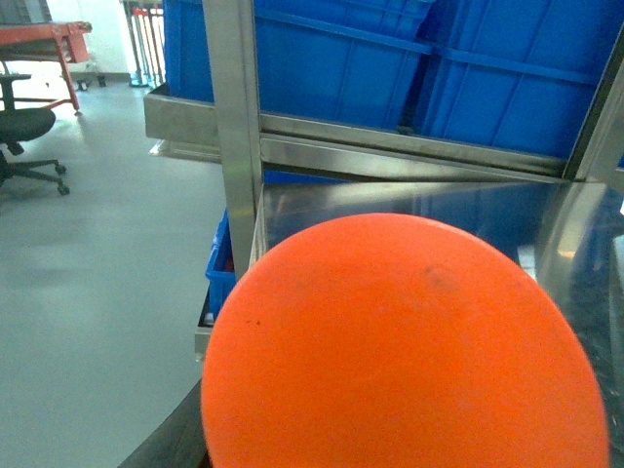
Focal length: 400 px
1. Ranking the surface at <495, 59> and the point at <400, 351> by distance from the camera, which comes out farther?
The surface at <495, 59>.
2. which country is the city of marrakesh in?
marrakesh is in morocco.
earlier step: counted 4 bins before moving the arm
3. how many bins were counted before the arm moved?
4 bins were counted.
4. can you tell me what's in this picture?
a big rounded orange object fills the foreground, with a metal table, blue bins on a metal rack and a grey floor with part of a black office chair behind it.
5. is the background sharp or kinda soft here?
a bit soft and grainy
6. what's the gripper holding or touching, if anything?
can't tell from this view
